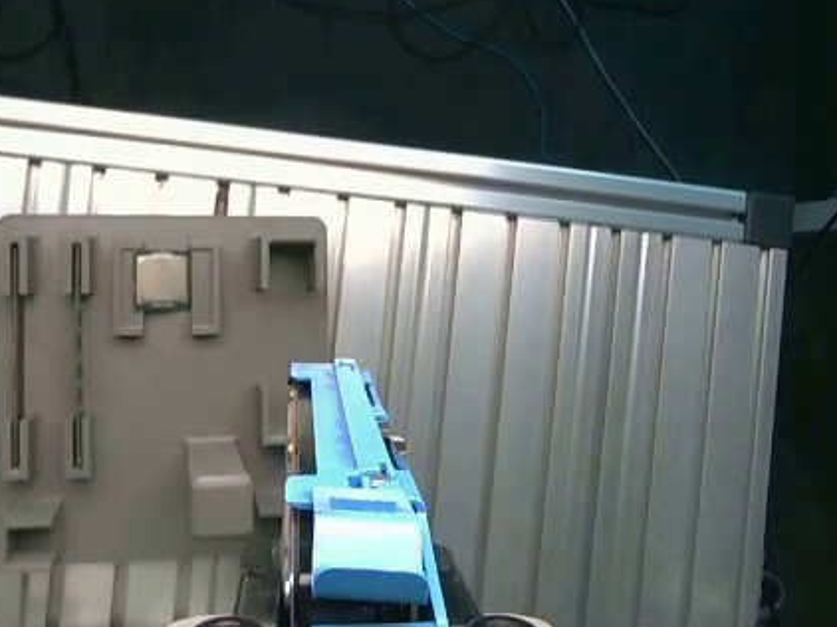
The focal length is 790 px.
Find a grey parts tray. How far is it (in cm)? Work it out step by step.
Location: (153, 332)
Edge pixels: (160, 558), (164, 216)
Apparent size = √((164 - 160)² + (558 - 216)²) = 342 px
True size ≈ 21.6 cm
Depth = focal length · true size / apparent size = 790 · 21.6 / 342 = 49.9 cm
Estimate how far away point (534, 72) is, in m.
1.408
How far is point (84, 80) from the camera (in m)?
1.289
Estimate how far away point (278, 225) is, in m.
0.492
